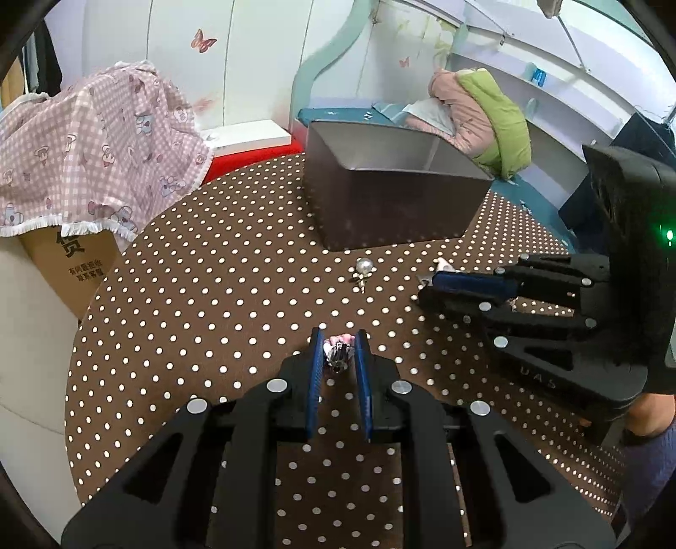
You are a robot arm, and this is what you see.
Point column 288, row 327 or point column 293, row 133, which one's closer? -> Point column 288, row 327 is nearer the lens.
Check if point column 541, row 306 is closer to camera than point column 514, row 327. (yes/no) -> no
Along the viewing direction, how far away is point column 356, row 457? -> Point column 356, row 457 sits about 4.1 inches away.
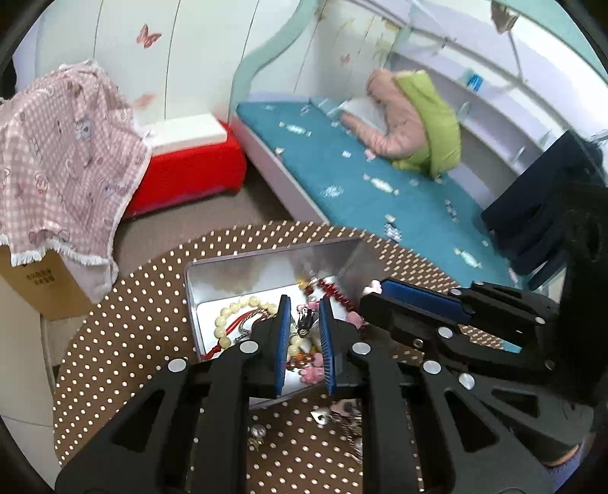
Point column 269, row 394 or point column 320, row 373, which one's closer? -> Point column 269, row 394 is nearer the lens.
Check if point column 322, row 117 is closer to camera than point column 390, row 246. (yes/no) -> no
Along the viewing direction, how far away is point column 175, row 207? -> Point column 175, row 207 sits about 43.4 inches away.
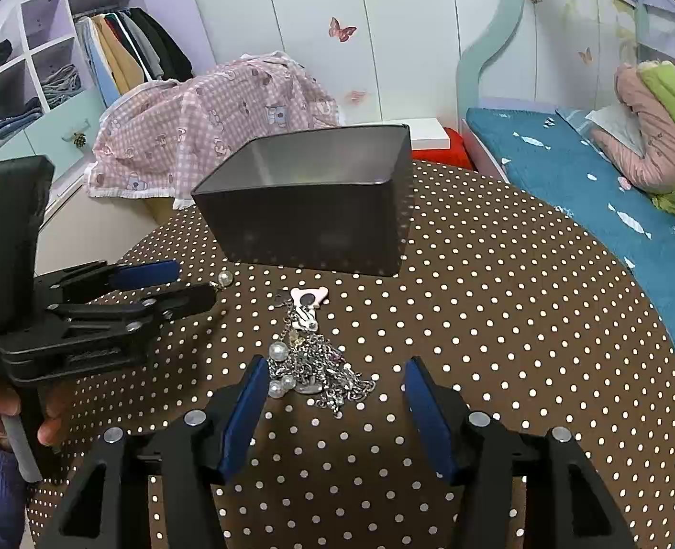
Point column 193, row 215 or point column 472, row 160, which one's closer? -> Point column 193, row 215 is nearer the lens.
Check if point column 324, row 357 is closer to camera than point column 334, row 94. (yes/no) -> yes
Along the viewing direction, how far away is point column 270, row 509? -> Point column 270, row 509 sits about 4.1 inches away.
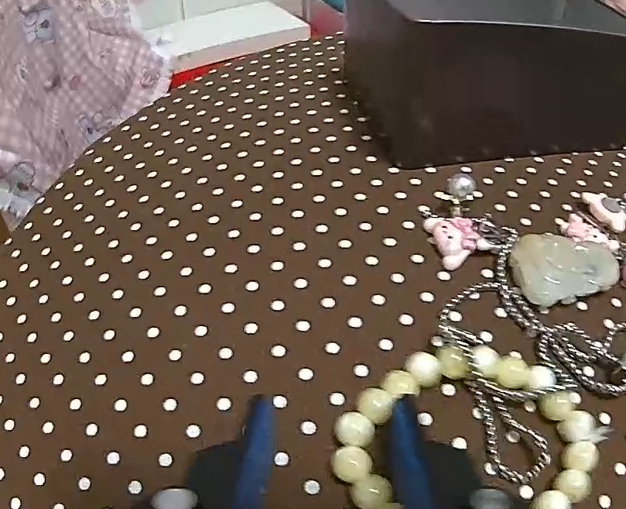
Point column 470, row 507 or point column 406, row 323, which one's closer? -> Point column 470, row 507 is nearer the lens.
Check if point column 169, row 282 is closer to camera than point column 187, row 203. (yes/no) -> yes
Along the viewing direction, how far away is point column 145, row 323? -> Point column 145, row 323 sits about 5.9 inches away.
